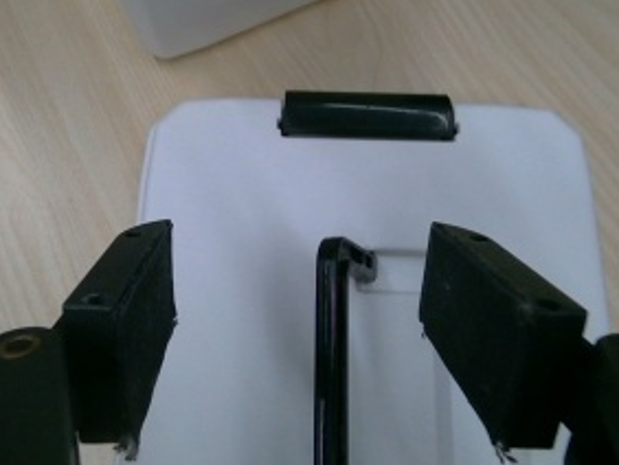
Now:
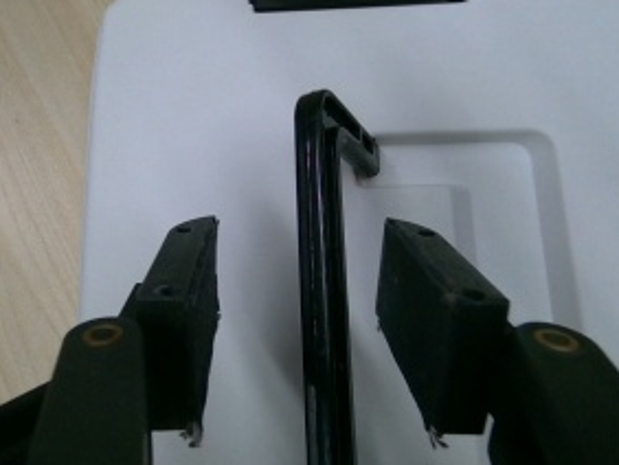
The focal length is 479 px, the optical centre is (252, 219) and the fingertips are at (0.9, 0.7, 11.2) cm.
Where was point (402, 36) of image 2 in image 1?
[401, 166]
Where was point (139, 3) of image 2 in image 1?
[184, 120]
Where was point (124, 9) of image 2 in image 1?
[171, 125]
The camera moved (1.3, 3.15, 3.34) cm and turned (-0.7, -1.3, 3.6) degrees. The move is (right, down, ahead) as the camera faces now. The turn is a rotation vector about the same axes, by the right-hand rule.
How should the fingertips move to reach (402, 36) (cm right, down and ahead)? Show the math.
In image 1: (401, 166)
Lens distortion: small
With the camera's turn undone = (401, 166) rotated by (0.7, 1.3, -3.6) degrees = (409, 150)
Disparity in y = 150 - 36 = 114 px
Pixels from centre = 150 - 219 = -69 px
Depth = (focal length * move down - pixels from centre * move ahead) / disparity = (479 * 3.15 - (-69) * 3.34) / 114 = (1508.85 - (-230.46)) / 114 = 1739.31 / 114 = 15.3 cm
Right of the camera = (x - centre x) * depth / focal length = (402 - 252) * 15.3 / 479 = 4.8 cm
Down from the camera = (y - centre y) * depth / focal length = (36 - 219) * 15.3 / 479 = -5.8 cm
Offset = (right, down, depth) - fingertips = (4.8, -5.8, 15.3) - (0.9, 0.7, 11.2) = (3.9, -6.5, 4.1) cm
If I closed now, would that point be between the fingertips? no
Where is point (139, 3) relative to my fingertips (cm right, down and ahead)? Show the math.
In image 1: (184, 120)
Lens distortion: small
With the camera's turn undone = (184, 120) rotated by (0.7, 1.3, -3.6) degrees = (189, 118)
Disparity in y = 118 - 3 = 115 px
Pixels from centre = 118 - 219 = -101 px
Depth = (focal length * move down - pixels from centre * move ahead) / disparity = (479 * 3.15 - (-101) * 3.34) / 115 = (1508.85 - (-337.34)) / 115 = 1846.19 / 115 = 16.1 cm
Right of the camera = (x - centre x) * depth / focal length = (139 - 252) * 16.1 / 479 = -3.8 cm
Down from the camera = (y - centre y) * depth / focal length = (3 - 219) * 16.1 / 479 = -7.3 cm
Offset = (right, down, depth) - fingertips = (-3.8, -7.3, 16.1) - (0.9, 0.7, 11.2) = (-4.7, -8.0, 4.9) cm
If I closed now, would that point be between the fingertips? no
